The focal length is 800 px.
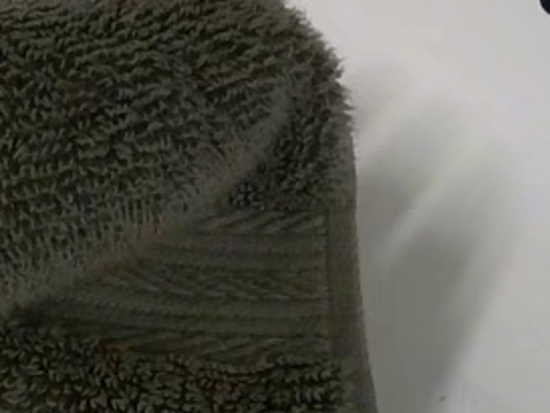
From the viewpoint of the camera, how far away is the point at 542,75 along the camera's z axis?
1.318ft

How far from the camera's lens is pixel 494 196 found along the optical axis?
0.333 metres

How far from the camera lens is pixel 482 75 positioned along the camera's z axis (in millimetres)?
384

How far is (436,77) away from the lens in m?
0.370

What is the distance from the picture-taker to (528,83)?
1.291 ft

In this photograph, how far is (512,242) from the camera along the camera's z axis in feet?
1.044
